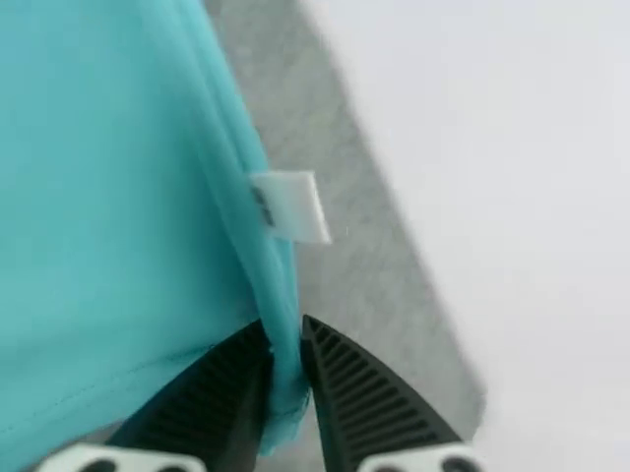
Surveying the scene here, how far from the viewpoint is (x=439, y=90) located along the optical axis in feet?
0.976

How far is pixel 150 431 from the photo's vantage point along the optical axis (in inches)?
3.11

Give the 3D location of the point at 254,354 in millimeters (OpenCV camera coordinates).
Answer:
(-13, 30, 107)

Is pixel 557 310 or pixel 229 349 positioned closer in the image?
pixel 229 349

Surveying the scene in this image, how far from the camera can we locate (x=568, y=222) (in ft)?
1.006

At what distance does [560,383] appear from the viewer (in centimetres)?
37.8

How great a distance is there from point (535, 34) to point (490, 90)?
0.128 feet

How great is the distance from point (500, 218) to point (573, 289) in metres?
0.077

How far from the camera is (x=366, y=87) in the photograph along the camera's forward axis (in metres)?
0.317

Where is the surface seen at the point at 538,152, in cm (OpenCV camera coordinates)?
(14.7, -5.0, 28.9)

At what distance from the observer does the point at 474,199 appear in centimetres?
33.1

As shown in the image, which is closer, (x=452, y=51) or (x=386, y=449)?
(x=386, y=449)

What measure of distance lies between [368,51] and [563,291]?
22.9 cm

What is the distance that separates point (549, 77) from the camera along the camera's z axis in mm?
261

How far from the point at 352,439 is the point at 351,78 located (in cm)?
27.6

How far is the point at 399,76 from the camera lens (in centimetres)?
30.5
